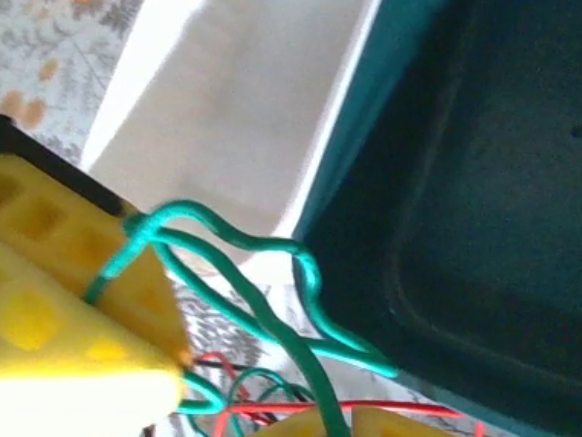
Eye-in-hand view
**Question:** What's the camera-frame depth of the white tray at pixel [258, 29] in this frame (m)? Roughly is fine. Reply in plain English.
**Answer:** Judging by eye, the white tray at pixel [258, 29] is 0.38 metres from the camera.

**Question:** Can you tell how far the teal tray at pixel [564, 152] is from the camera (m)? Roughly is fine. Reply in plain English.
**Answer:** In this image, the depth of the teal tray at pixel [564, 152] is roughly 0.25 metres.

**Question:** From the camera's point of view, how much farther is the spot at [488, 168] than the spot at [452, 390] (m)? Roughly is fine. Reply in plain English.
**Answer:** The depth of the spot at [488, 168] exceeds that of the spot at [452, 390] by 0.07 metres.

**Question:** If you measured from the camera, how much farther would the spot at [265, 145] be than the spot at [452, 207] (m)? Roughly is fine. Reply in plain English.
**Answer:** The camera's distance to the spot at [265, 145] is greater than its distance to the spot at [452, 207] by 0.08 metres.

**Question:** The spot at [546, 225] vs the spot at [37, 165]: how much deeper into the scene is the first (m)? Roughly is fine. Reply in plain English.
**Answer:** The extra depth of the spot at [546, 225] over the spot at [37, 165] is 0.12 metres.

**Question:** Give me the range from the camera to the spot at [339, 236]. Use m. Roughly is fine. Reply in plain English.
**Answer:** Along the camera's viewing axis, the spot at [339, 236] is 0.25 metres out.

